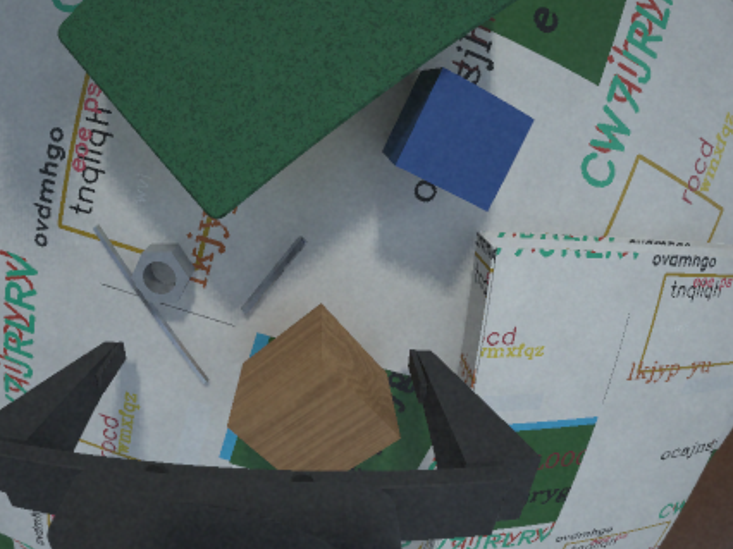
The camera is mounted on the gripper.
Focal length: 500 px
(1) how far away is the book at 596,403 from the camera in this shot
Give it in millimeters. Answer in JSON.
Solution: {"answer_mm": 192}
(2) Report the depth value at the sponge at 288,14. Give it in millimeters. Answer in JSON.
Solution: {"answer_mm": 114}
(3) The surface at 732,188: more than 70mm from the lens or not? Answer in JSON.
Solution: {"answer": true}
(4) The nut at 153,283 is how far from the camera in millimeters? Answer in JSON.
Solution: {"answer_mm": 172}
(5) What's the range from the camera to the block at 456,136 in millimeters? Answer in JSON.
Solution: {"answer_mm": 137}
